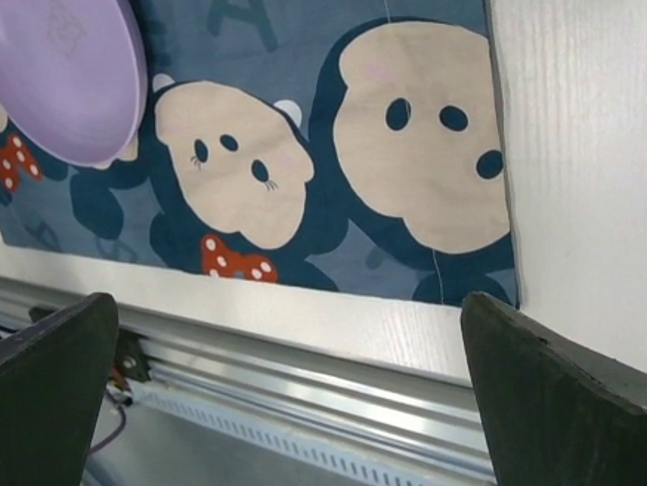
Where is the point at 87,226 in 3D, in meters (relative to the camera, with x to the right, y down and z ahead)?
(-0.231, -0.016, 0.559)

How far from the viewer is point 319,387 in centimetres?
50.8

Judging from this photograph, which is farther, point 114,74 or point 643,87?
point 114,74

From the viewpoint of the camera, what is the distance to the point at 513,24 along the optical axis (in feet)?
0.898

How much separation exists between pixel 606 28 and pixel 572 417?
0.728 feet

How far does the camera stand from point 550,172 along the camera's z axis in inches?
11.99

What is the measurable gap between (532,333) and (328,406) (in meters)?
0.425

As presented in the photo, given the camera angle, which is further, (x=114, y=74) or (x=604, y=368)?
(x=114, y=74)

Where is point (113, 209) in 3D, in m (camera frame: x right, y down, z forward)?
(-0.193, -0.031, 0.522)

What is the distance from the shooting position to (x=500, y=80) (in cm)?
29.1

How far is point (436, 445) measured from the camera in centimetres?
47.0

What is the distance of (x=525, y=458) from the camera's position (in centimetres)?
11.2

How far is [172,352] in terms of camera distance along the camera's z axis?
60.7 centimetres

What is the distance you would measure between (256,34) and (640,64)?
0.679 feet

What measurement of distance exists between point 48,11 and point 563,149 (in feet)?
1.231

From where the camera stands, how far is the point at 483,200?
0.329 m

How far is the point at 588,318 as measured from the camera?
341mm

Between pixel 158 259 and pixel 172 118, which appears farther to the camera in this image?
pixel 158 259

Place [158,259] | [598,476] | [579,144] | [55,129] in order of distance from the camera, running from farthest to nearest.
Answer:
[158,259]
[55,129]
[579,144]
[598,476]

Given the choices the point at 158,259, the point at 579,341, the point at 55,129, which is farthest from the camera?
the point at 158,259

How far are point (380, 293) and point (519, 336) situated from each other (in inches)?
11.64

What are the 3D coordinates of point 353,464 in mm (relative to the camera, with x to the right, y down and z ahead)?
(28, 204, 541)

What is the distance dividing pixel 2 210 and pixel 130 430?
0.336m
